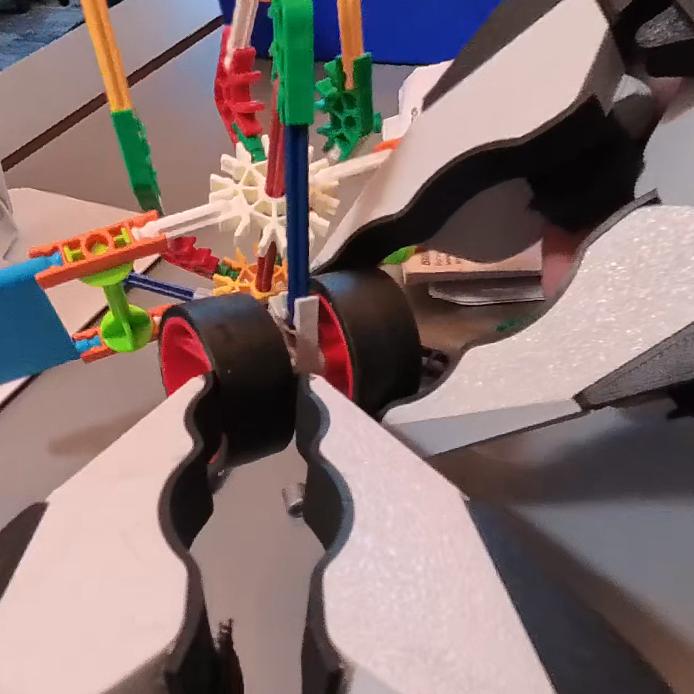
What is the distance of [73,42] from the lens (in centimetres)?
61.0

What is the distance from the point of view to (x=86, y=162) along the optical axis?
0.423 metres

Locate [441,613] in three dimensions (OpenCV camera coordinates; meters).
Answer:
(0.011, 0.034, 0.073)

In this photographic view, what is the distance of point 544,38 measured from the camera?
151mm

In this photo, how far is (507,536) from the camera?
0.288 feet

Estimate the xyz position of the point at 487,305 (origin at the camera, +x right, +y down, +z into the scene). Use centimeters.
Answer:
(5.8, -1.3, 28.1)

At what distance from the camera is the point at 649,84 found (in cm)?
15.9

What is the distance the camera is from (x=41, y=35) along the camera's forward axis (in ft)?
11.475

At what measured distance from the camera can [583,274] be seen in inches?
5.27

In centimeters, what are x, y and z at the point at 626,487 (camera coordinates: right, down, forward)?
(9.0, 5.0, 20.9)

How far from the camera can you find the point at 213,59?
0.533m

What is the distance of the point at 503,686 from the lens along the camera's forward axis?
6.4 cm
